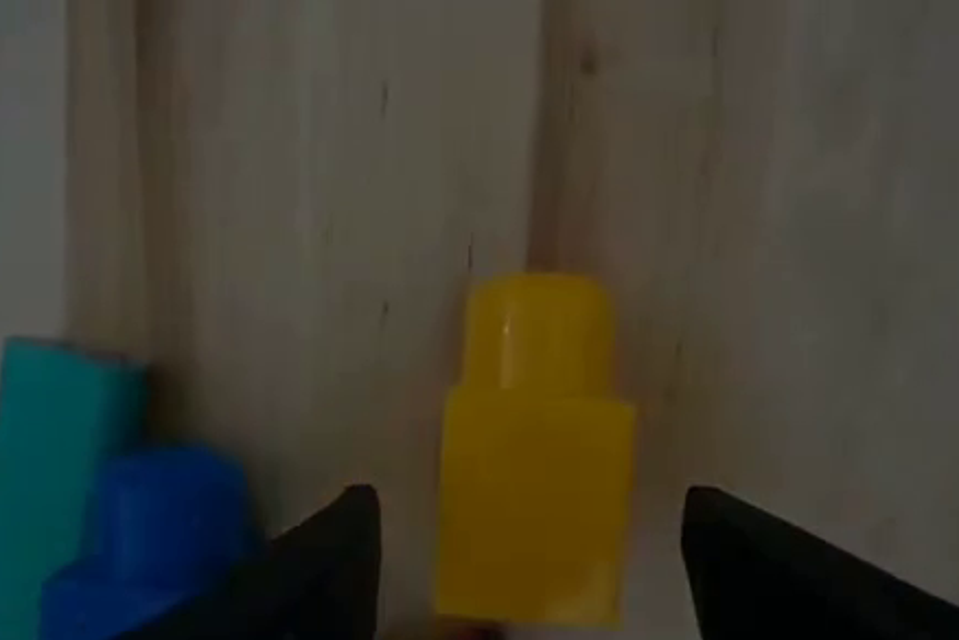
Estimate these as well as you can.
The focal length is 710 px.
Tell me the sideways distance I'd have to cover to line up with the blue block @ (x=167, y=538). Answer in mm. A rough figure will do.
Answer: 65 mm left.
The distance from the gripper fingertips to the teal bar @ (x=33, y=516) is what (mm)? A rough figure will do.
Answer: 98 mm.
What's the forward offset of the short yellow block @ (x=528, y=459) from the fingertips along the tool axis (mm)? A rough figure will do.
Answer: 12 mm.
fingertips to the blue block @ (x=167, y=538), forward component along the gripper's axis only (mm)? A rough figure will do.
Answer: 11 mm.
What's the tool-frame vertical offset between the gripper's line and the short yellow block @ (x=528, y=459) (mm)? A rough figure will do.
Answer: 6 mm up.
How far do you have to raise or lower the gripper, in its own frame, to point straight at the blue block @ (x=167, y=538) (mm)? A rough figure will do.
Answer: 9 mm down.
